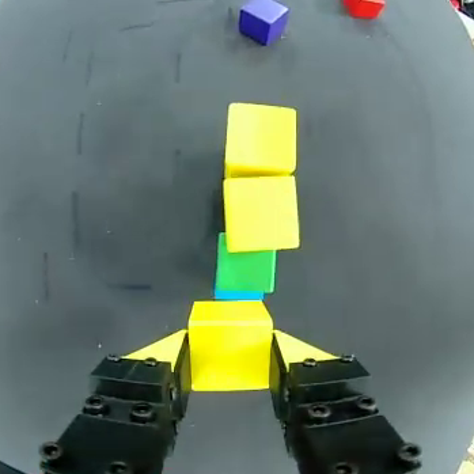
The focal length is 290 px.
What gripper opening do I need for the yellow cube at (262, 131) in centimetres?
approx. 3.0 centimetres
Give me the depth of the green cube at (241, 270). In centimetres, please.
approx. 14.6 centimetres
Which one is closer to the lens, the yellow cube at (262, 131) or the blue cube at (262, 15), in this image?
the yellow cube
